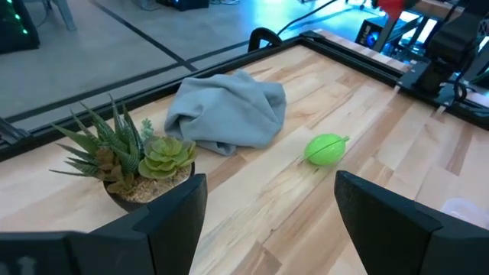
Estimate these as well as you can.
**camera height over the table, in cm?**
The lens's height over the table is 29.9 centimeters.

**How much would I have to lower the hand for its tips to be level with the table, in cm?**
To bring its tips level with the table, the hand must descend 21.1 centimeters.

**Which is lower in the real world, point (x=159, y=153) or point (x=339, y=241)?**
Of point (x=159, y=153) and point (x=339, y=241), point (x=339, y=241) is lower.

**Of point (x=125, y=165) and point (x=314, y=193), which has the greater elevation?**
Of point (x=125, y=165) and point (x=314, y=193), point (x=125, y=165) is higher.

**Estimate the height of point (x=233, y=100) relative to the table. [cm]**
Measured up from the table, point (x=233, y=100) is at 5.6 centimeters.

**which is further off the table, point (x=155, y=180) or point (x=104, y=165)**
Of point (x=155, y=180) and point (x=104, y=165), point (x=104, y=165) is higher.

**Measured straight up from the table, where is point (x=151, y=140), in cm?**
Relative to the table, the height of point (x=151, y=140) is 8.0 centimeters.

